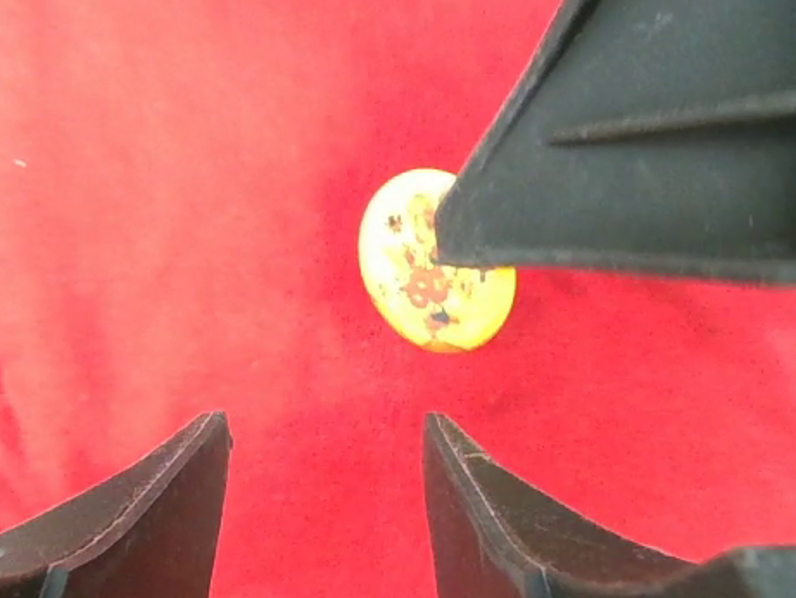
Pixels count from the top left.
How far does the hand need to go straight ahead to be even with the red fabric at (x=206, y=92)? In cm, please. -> 12.1
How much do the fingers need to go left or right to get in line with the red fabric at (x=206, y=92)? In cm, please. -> left by 4.0
